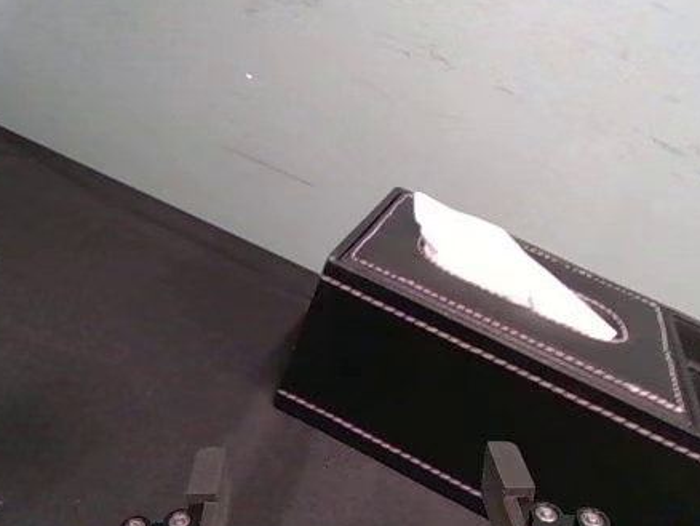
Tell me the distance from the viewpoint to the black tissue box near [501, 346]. 10.9 inches.
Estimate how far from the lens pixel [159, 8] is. 27.9 inches.
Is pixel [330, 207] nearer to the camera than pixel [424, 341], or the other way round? Pixel [424, 341].
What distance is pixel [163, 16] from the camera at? 28.0 inches.
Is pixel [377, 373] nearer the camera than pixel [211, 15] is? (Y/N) Y.
